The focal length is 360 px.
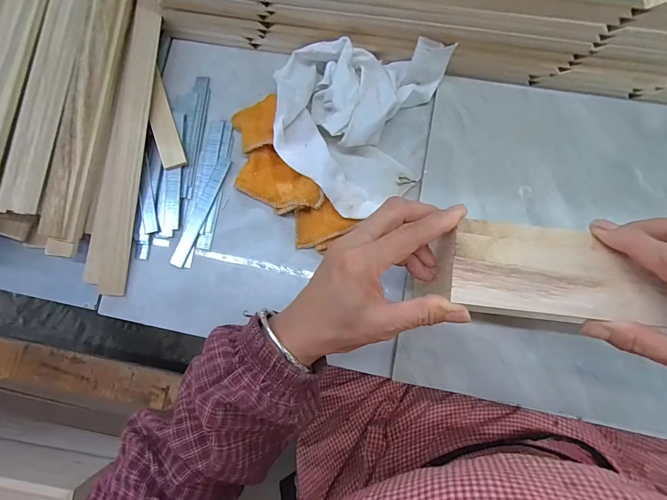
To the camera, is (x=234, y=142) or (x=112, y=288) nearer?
(x=112, y=288)

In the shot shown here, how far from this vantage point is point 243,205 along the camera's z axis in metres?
0.353

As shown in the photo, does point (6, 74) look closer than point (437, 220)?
No

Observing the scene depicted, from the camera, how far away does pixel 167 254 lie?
0.337m

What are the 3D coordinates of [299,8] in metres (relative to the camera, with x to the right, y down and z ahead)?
(-0.031, -0.207, 0.316)

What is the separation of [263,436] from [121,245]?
220 millimetres

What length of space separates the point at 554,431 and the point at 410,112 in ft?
1.151

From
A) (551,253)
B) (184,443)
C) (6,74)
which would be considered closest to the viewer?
(184,443)

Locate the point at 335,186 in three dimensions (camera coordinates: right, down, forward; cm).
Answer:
(0.1, -5.7, 32.8)

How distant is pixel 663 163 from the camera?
1.200 feet

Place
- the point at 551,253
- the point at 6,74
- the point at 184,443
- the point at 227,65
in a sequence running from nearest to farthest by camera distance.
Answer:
1. the point at 184,443
2. the point at 551,253
3. the point at 6,74
4. the point at 227,65

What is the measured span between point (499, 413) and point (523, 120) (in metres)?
0.293

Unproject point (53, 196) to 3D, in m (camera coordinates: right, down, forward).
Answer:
(-0.239, -0.045, 0.294)

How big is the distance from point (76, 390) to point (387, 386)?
0.488m

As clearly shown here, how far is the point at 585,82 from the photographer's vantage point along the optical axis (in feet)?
1.206

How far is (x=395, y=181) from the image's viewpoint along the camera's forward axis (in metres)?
0.359

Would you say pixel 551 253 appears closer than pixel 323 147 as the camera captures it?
Yes

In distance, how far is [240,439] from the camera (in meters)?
0.229

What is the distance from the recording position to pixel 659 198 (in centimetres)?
35.9

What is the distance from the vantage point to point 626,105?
36.9cm

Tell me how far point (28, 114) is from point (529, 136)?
45.1 cm

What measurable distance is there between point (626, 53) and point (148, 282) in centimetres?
47.1

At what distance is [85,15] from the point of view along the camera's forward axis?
1.007 ft
